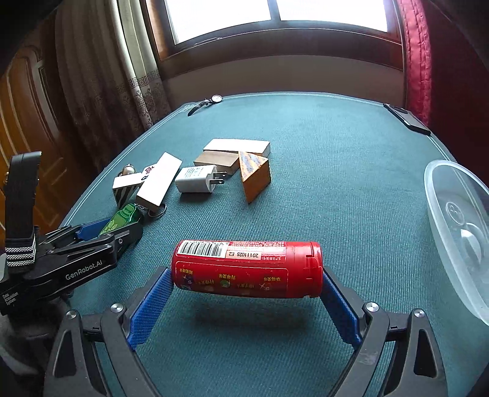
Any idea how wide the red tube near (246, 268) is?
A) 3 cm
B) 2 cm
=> A
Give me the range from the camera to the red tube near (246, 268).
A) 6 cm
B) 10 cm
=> B
